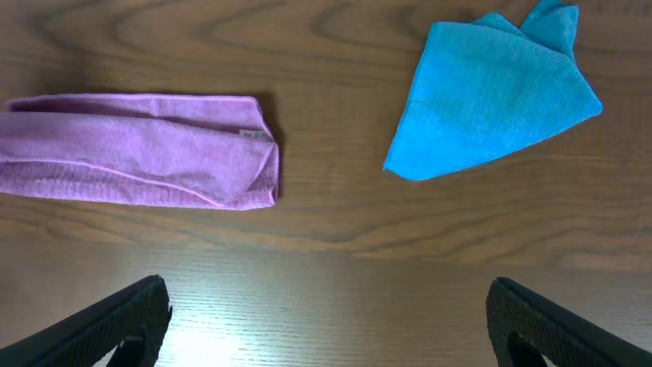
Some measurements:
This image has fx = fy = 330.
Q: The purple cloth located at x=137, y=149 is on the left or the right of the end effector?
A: left
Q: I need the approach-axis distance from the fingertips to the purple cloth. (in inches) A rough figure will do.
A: roughly 11 inches
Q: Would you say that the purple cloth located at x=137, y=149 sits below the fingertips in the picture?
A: no
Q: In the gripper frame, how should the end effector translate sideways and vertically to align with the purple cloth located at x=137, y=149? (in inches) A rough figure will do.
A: left 8 inches and down 2 inches
